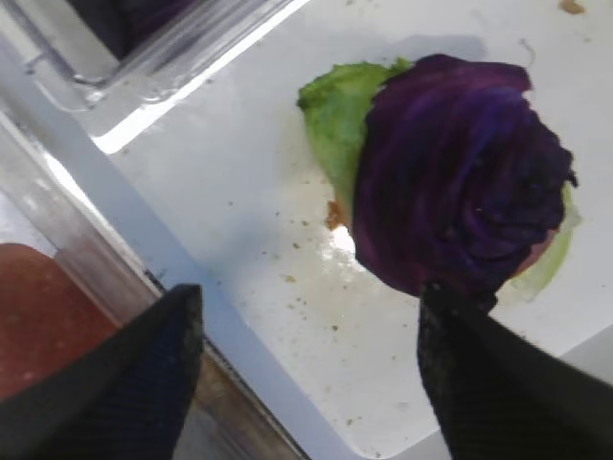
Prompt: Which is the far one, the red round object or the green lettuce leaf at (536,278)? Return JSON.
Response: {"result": "green lettuce leaf"}

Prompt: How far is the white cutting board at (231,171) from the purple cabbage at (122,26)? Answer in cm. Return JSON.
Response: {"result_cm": 7.1}

